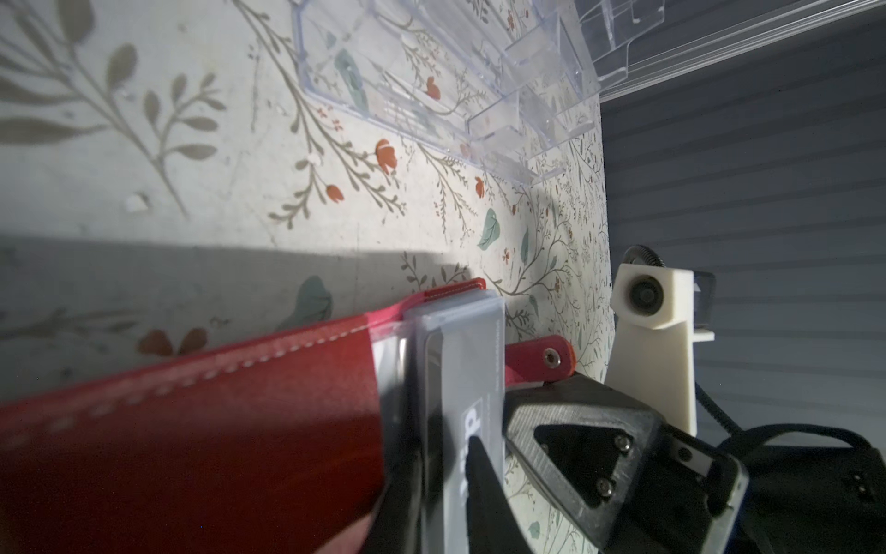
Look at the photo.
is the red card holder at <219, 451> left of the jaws Yes
